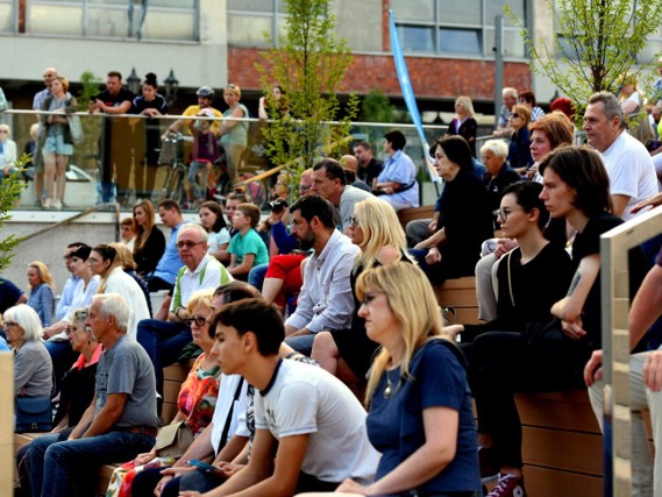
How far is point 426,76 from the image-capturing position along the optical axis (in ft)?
115

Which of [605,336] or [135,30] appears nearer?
[605,336]

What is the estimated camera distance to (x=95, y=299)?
9.57 meters

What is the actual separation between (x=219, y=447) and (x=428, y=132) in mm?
12941

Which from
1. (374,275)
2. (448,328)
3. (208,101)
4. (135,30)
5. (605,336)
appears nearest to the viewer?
(605,336)

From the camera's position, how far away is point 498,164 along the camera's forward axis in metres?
11.6

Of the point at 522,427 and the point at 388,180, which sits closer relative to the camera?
the point at 522,427

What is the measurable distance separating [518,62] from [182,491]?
29.3 m

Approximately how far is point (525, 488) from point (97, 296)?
4.08m

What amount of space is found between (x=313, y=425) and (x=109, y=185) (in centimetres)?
1347

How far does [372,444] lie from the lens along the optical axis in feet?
17.5

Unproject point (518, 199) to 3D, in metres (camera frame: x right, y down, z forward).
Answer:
(0.97, -0.25, 7.01)

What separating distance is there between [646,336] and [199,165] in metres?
13.3

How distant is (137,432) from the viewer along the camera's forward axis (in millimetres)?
9378

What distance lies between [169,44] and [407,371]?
1131 inches

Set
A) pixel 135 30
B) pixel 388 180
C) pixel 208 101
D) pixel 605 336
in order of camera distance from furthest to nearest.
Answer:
1. pixel 135 30
2. pixel 208 101
3. pixel 388 180
4. pixel 605 336

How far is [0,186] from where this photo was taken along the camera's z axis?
10795mm

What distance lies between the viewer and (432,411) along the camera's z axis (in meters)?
4.94

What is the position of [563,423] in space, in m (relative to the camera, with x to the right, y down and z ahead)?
(1.12, 0.84, 6.53)

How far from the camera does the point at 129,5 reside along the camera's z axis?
32.7 metres

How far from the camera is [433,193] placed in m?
18.0

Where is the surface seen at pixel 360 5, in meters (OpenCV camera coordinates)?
(0.75, -6.24, 34.63)

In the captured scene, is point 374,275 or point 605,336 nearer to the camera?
point 605,336
